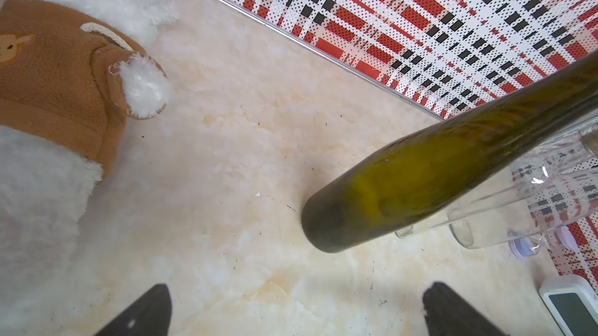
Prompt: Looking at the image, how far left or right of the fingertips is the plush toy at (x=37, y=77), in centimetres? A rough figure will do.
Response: 18 cm left

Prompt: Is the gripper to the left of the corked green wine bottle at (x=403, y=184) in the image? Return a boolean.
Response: true

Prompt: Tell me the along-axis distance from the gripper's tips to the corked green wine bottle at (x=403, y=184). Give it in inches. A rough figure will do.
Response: around 5 in

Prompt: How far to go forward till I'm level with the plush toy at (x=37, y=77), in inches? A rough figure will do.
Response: around 5 in

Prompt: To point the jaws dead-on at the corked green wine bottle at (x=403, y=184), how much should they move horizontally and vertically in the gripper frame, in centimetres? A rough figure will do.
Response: 9 cm right / 4 cm down

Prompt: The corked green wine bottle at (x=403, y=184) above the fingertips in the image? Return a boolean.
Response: true

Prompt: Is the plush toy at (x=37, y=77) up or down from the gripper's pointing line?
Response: up

